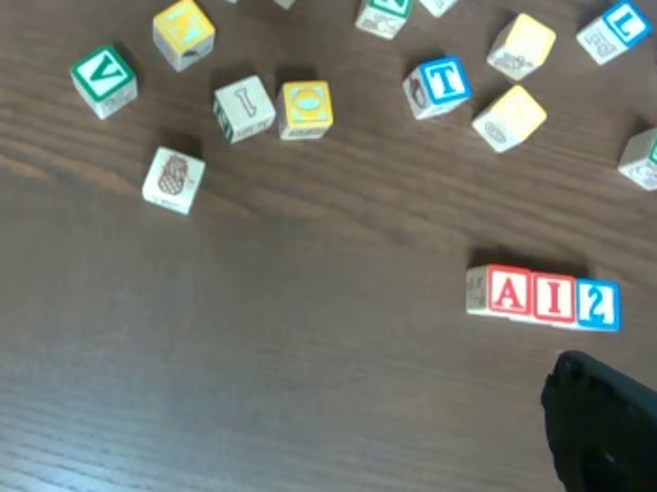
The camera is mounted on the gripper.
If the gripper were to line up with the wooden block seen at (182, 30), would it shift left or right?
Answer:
Left.
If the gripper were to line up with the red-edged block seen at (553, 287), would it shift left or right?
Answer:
Right.
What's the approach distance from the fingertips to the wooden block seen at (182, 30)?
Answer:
~32.1 cm.
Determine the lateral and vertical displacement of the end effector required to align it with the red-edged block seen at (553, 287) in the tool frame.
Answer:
19.3 cm to the right; 16.1 cm down.
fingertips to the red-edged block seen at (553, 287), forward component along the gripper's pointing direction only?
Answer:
~24.1 cm.
